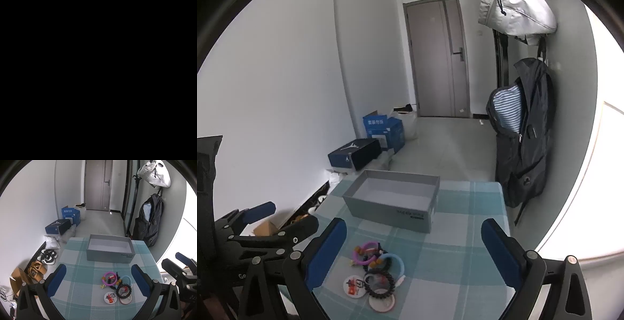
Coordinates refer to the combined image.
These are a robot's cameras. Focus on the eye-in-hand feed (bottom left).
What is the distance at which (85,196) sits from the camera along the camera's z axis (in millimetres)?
2105

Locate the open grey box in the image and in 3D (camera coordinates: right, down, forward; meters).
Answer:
[109, 257], at (0.042, 0.049, 0.274)

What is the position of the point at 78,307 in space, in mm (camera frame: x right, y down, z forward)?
(-58, 185, 158)

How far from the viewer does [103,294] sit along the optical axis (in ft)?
0.647

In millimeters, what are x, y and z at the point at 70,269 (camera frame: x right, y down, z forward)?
(-103, 94, 260)

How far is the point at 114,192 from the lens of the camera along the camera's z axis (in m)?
1.916

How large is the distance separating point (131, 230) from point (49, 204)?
1.296 metres

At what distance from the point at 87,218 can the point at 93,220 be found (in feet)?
0.646

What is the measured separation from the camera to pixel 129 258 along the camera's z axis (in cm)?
27.1

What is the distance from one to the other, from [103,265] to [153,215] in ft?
1.537

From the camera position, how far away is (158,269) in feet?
0.840

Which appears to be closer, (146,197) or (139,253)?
(139,253)

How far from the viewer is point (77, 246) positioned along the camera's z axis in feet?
1.164

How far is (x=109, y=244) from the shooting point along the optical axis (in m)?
0.354

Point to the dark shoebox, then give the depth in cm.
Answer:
(57,227), 83.1 cm

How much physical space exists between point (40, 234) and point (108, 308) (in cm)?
107.3

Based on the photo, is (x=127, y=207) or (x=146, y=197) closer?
(x=146, y=197)

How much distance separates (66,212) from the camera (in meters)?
1.198

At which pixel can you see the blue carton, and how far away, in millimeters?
[71, 215], 1232 millimeters

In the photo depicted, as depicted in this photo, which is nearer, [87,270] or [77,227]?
[87,270]
